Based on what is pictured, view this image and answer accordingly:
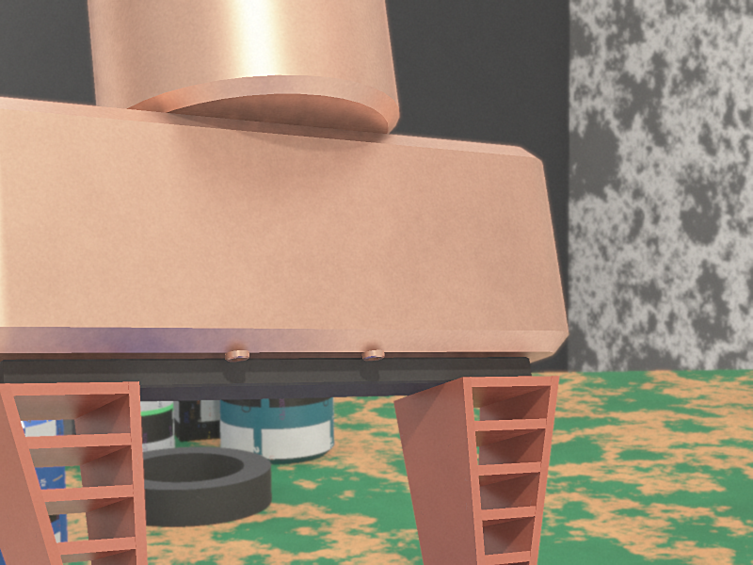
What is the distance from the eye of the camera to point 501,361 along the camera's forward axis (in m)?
0.36

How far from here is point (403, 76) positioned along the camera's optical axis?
4430 mm

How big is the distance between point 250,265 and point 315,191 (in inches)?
0.99

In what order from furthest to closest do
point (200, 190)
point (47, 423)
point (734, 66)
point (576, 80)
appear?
point (576, 80)
point (734, 66)
point (47, 423)
point (200, 190)

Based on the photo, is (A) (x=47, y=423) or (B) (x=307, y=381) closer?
(B) (x=307, y=381)

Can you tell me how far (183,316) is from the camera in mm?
301

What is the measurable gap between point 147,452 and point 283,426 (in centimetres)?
10.4

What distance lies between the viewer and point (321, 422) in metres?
1.09

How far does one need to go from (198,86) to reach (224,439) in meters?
0.80

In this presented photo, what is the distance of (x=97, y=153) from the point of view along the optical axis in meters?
0.30

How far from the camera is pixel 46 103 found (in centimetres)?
30.1

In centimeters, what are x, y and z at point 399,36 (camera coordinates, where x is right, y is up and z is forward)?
(6.8, 72.6, 440.8)

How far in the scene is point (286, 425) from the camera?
1072 mm

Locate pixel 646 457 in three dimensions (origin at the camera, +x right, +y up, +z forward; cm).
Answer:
(19.7, -12.8, 109.1)

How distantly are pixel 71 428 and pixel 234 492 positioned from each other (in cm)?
25.0

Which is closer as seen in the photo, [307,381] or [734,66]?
[307,381]

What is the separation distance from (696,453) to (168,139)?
85.3cm

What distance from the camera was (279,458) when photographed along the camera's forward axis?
1.07 metres

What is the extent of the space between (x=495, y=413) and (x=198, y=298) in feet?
0.32

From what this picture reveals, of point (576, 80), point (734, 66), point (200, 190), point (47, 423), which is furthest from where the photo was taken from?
point (576, 80)

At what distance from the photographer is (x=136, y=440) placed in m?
0.29

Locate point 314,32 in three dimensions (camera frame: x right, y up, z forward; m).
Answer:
(-0.013, 0.053, 0.317)
